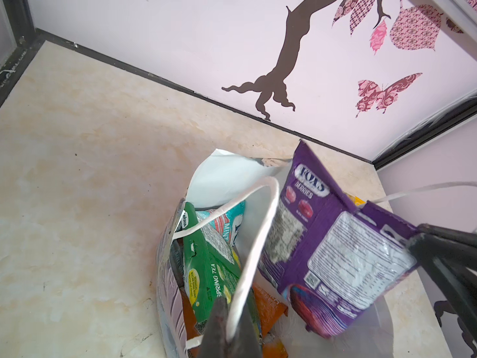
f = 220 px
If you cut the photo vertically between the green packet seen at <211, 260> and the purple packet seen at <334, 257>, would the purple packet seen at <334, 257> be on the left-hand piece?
no
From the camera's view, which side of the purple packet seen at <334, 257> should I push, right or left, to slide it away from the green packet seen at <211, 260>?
left
